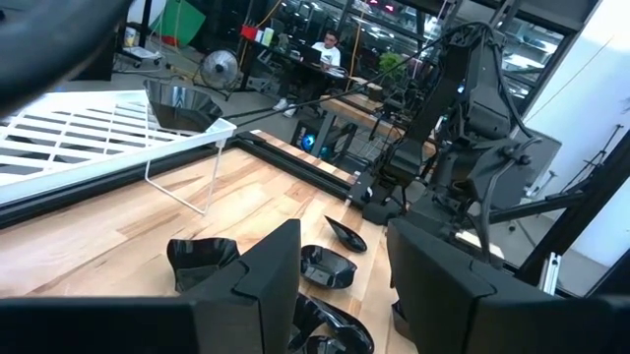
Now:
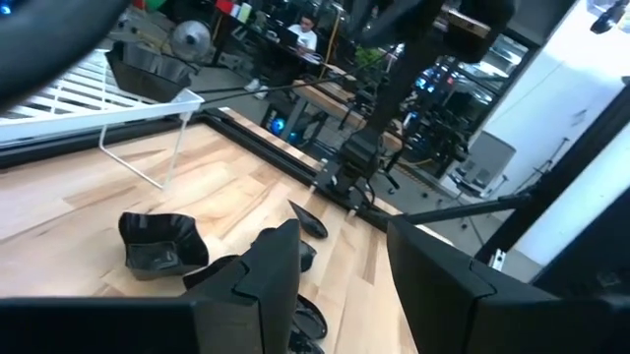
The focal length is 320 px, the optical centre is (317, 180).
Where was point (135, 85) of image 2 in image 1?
[172, 120]
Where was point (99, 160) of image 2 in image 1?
[146, 192]
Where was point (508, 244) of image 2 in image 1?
[563, 246]
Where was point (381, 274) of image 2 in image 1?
hidden
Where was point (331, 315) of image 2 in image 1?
[376, 330]
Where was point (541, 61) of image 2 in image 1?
[580, 47]
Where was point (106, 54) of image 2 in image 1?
[145, 93]
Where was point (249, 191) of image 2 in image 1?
[285, 210]
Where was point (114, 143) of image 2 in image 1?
[158, 174]
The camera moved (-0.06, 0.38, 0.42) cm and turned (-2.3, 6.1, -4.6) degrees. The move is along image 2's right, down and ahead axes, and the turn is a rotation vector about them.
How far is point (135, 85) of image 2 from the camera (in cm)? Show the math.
Match in image 1: (172, 120)
Lens distortion: small
Corrected for the turn = (172, 120) rotated by (2.3, -6.1, 4.6) degrees = (133, 89)
Parallax in y = 89 - 85 = 4 px, too small to triangulate
Depth ~ 35.9 cm
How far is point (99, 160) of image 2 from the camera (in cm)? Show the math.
Match in image 1: (146, 192)
Lens distortion: small
Corrected for the turn = (146, 192) rotated by (2.3, -6.1, 4.6) degrees = (99, 163)
Parallax in y = 163 - 160 = 3 px, too small to triangulate
Depth ~ 47.8 cm
